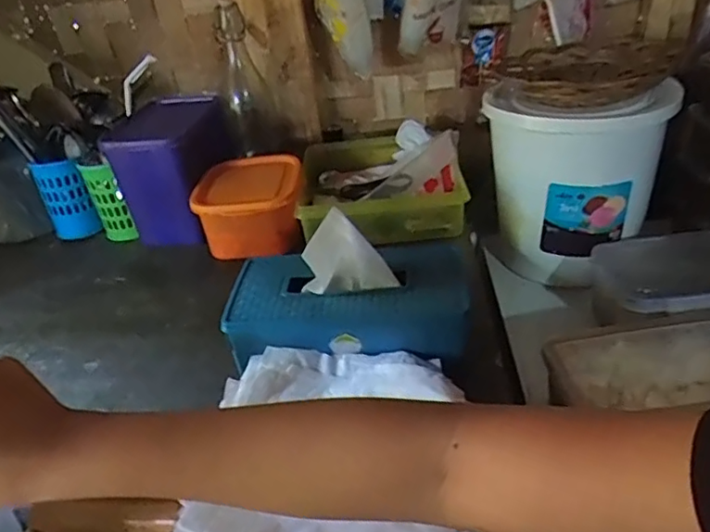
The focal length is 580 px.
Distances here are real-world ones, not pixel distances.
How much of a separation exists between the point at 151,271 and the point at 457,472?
25.38 inches

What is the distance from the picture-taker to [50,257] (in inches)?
33.95

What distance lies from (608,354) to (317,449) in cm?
42.0

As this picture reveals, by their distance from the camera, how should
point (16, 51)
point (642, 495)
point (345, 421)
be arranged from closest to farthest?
point (642, 495)
point (345, 421)
point (16, 51)

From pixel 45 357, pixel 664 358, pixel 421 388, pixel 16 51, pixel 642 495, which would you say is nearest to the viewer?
pixel 642 495

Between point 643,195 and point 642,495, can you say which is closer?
point 642,495

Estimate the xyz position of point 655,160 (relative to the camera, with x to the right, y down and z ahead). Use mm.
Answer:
(389, -136, 745)

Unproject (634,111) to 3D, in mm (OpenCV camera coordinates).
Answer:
(329, -182, 679)

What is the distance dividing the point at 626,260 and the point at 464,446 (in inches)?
21.20

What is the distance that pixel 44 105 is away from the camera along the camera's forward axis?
86.1 centimetres

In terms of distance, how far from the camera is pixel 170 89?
1.030m

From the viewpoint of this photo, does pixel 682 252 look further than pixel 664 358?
Yes

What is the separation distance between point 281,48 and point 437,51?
9.77 inches

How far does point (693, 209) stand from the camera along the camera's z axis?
0.781 m

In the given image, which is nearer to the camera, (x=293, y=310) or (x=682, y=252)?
(x=293, y=310)

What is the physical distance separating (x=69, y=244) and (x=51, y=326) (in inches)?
8.22

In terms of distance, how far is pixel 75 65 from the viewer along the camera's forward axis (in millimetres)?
1005

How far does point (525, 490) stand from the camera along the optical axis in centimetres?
27.8

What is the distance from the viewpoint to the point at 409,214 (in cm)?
78.8

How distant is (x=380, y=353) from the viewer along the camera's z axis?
0.556 metres

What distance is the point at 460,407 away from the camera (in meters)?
0.329

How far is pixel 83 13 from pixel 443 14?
58.8cm

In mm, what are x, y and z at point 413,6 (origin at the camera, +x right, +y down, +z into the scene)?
(84, -371, 824)
